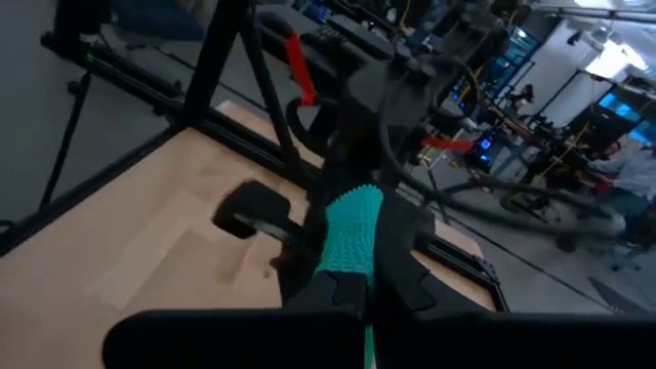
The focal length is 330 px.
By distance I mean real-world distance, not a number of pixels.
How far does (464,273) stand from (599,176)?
4218 millimetres

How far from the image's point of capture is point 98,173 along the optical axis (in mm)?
440

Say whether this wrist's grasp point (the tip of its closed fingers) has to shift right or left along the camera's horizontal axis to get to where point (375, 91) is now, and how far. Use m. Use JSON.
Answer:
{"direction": "right", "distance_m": 0.023}

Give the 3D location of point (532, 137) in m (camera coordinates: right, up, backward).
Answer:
(2.699, 0.658, -4.429)

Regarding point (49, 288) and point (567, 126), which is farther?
point (567, 126)

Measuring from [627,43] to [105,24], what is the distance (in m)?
5.57

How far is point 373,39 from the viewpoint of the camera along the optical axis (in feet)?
3.44

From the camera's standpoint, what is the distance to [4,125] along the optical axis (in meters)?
1.34

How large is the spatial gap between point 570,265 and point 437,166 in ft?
6.41

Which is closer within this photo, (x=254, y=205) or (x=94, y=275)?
(x=254, y=205)

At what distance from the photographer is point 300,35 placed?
102.7 cm

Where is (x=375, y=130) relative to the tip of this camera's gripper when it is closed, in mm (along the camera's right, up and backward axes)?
(23, 60, -139)

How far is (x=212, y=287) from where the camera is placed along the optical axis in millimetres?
404

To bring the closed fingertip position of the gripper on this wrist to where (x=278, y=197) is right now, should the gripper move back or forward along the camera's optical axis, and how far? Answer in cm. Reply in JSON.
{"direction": "forward", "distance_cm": 13.4}

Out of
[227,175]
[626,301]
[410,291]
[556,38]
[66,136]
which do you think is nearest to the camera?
[410,291]

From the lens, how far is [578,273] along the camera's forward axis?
3896 mm

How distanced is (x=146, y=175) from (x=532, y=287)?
133.17 inches

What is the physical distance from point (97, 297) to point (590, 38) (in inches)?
223.60

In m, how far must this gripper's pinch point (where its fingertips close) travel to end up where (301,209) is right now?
0.51

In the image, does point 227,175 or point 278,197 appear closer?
point 278,197

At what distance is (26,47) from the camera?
1769 mm

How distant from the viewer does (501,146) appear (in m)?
4.77

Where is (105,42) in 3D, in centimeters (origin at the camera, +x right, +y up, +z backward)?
(-43.2, 27.6, -63.1)

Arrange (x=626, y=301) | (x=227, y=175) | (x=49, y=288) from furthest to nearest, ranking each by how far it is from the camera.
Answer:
(x=626, y=301) > (x=227, y=175) > (x=49, y=288)

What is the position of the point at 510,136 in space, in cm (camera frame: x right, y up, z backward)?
(253.8, 70.7, -467.0)

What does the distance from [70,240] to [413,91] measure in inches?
15.12

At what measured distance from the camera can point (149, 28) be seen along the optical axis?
67.78 inches
